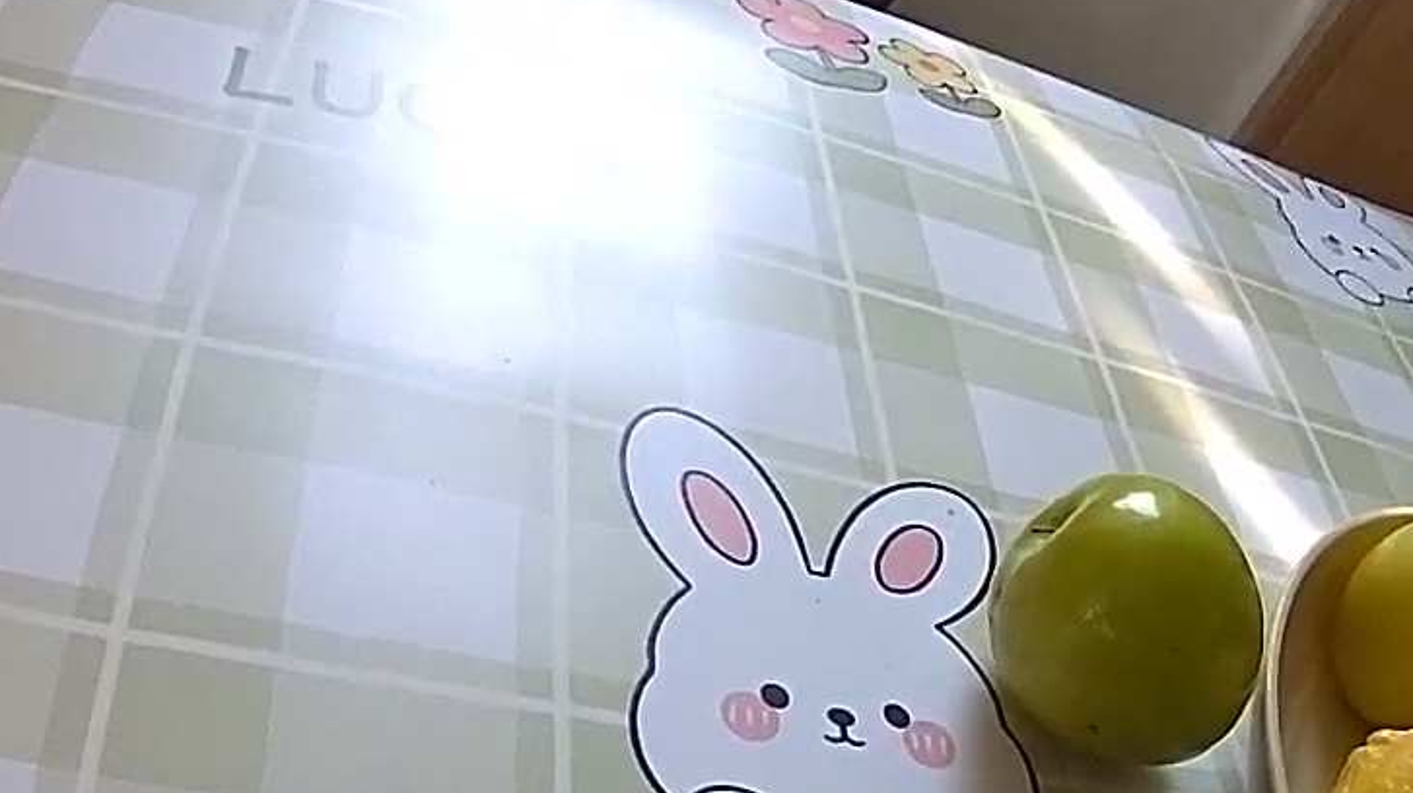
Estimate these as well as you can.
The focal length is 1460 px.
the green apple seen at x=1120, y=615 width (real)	4 cm
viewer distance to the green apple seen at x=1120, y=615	22 cm
